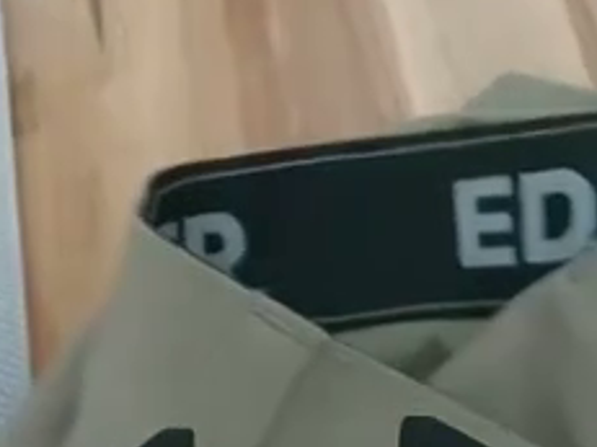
Prompt: Estimate depth: the dark elastic waistband at (531, 223).
1) 7.7 inches
2) 15.2 inches
Response: 1

Prompt: Work out how far the spot at (593, 285) is from the camera's viewpoint.
1) 14.2 inches
2) 3.2 inches
3) 1.5 inches
4) 6.7 inches
Response: 4

Prompt: Estimate depth: the spot at (489, 174).
1) 16.0 inches
2) 7.7 inches
3) 3.7 inches
Response: 2

Prompt: how far away is the spot at (65, 282) from the camera in this shot
1) 5.3 inches
2) 11.0 inches
Response: 2

Prompt: The spot at (107, 218) is how far from the camera?
1) 5.2 inches
2) 11.2 inches
Response: 2

Prompt: How far from the camera would you say the spot at (104, 65) is?
1) 12.4 inches
2) 24.4 inches
Response: 1

Prompt: From where this photo was taken, how far away is the spot at (102, 197)?
1) 52.7 inches
2) 11.4 inches
3) 24.5 inches
4) 113.6 inches
Response: 2

Prompt: Could you tell me how far apart the spot at (306, 24) and the spot at (102, 197) really are?
1) 5.9 inches
2) 3.6 inches
Response: 2

